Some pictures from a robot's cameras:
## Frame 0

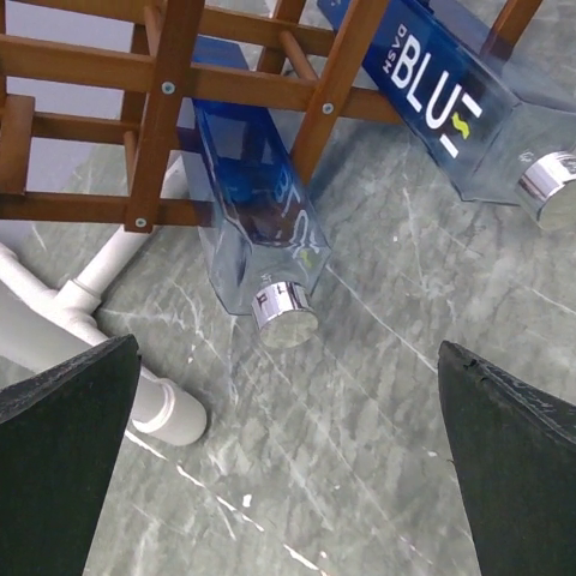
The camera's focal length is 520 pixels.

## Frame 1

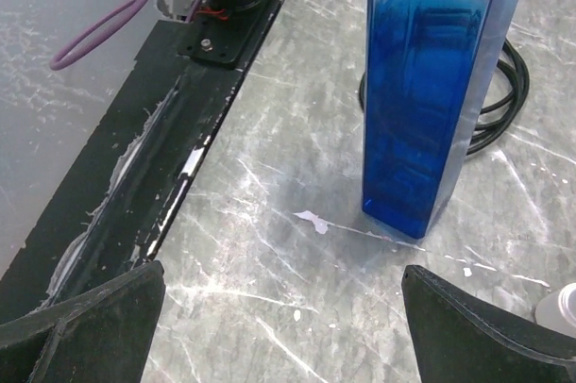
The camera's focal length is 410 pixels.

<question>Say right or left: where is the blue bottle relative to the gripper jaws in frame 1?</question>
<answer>right</answer>
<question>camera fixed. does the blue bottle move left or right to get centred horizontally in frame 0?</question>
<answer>left</answer>
